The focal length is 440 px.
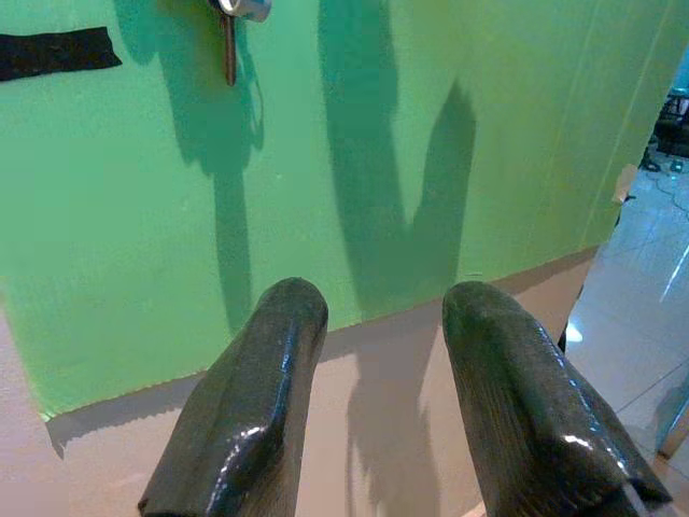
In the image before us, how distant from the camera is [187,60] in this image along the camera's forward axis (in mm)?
199

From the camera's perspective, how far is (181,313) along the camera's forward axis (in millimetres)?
252

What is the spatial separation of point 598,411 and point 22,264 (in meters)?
0.230

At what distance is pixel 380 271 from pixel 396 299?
3.9 centimetres

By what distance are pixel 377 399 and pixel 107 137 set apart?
0.329 meters

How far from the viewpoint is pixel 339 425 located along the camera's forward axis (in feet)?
1.351

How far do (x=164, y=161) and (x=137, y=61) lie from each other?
45mm

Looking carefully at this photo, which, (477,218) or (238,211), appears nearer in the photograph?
(238,211)

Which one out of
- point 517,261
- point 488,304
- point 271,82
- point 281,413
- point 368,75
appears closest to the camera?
point 281,413

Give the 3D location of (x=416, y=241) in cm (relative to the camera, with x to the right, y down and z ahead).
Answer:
(5.1, -1.4, 34.3)

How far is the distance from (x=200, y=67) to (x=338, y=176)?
102 mm

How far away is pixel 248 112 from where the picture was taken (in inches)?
8.85

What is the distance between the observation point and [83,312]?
0.223m

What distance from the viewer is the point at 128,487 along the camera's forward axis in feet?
0.979

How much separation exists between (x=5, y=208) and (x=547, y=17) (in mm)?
361

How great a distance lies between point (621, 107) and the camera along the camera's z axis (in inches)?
17.22

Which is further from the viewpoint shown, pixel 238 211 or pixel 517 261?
pixel 517 261

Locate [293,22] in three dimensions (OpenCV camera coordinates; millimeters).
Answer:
(-29, -119, 218)

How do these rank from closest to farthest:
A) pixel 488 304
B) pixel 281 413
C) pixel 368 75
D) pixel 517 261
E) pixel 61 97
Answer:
pixel 281 413, pixel 488 304, pixel 61 97, pixel 368 75, pixel 517 261

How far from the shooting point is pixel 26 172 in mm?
184

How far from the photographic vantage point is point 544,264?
19.94 inches

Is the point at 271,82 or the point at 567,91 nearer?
the point at 271,82

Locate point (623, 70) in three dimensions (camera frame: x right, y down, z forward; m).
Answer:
(0.256, -0.178, 0.412)
